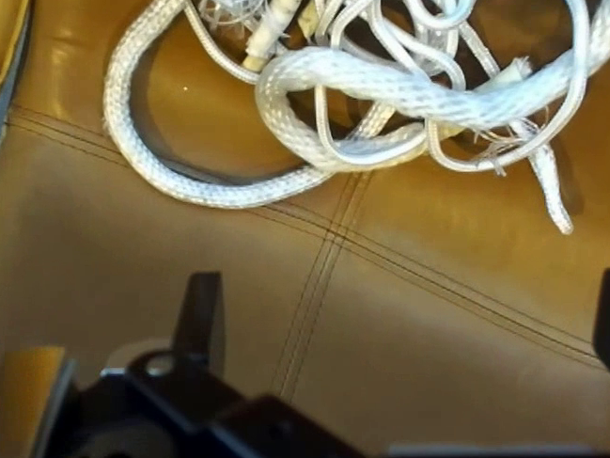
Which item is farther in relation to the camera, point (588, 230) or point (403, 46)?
point (588, 230)

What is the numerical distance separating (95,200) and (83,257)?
0.036m

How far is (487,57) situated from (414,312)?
15.8cm

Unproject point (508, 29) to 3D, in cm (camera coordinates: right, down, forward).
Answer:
(10.0, -9.8, 34.2)

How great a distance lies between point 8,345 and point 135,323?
0.065 meters

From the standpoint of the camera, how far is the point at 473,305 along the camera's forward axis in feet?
1.404

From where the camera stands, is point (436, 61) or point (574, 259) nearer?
point (436, 61)

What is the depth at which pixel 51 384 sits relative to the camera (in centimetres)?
10.8

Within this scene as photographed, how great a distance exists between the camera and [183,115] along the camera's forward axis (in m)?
0.409

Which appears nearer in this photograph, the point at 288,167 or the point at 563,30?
the point at 563,30

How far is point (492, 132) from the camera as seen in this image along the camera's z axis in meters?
0.373

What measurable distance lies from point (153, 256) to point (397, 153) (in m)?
0.151

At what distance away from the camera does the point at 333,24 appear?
1.149 ft

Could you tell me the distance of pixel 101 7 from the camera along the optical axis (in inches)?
14.99

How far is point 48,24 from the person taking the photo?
39.1cm

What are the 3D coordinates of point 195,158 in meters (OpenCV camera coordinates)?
(-0.067, -0.043, 0.417)

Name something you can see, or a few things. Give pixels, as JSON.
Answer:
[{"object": "white rope", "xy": [413, 91]}]

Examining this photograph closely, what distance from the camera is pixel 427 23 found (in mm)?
321
